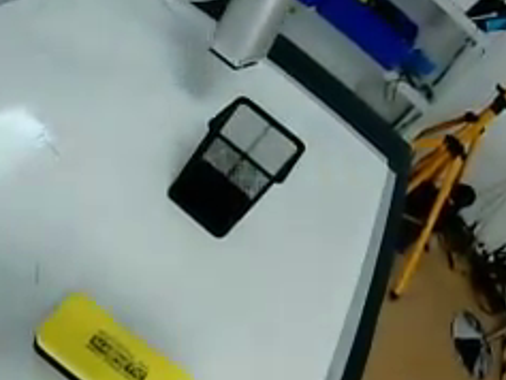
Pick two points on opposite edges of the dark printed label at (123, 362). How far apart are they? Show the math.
Real size ≈ 4.4 cm
Edges: (95, 336), (142, 379)
Size in pixels = √((142 - 95)² + (379 - 336)²) = 64 px
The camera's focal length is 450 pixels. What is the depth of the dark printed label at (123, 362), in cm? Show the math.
Depth = focal length × real size / size in pixels = 450 × 4.4 / 64 = 30.9 cm
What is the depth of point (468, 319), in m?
1.93
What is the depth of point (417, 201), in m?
1.91
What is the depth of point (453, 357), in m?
1.75
